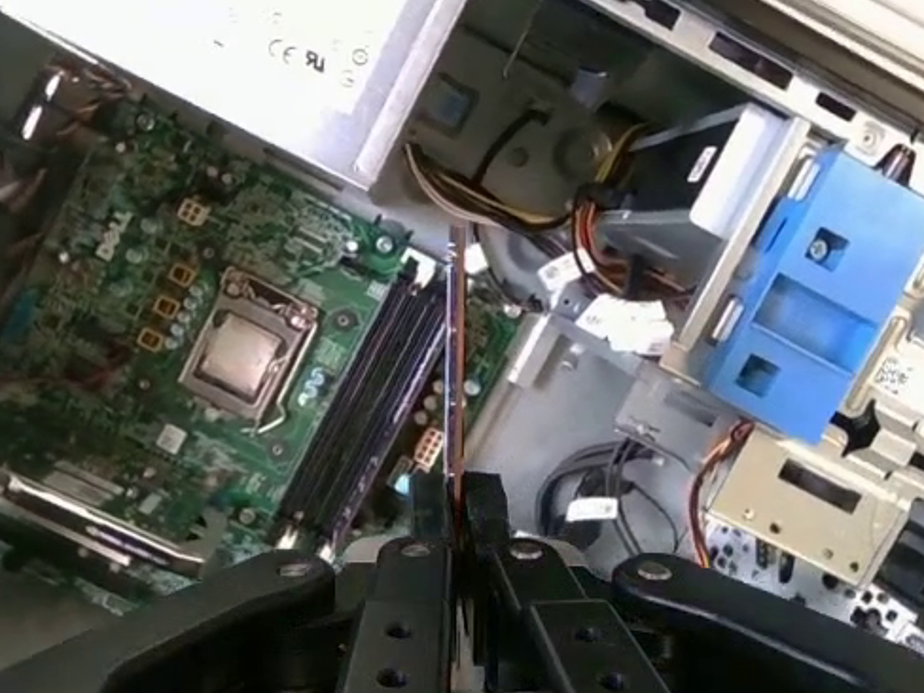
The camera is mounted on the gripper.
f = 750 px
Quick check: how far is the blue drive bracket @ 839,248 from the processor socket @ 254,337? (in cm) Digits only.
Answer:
25.6
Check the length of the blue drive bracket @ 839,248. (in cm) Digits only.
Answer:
8.1
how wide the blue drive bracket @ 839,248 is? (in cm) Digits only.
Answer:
4.3
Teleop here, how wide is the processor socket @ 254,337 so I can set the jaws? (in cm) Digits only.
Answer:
5.1
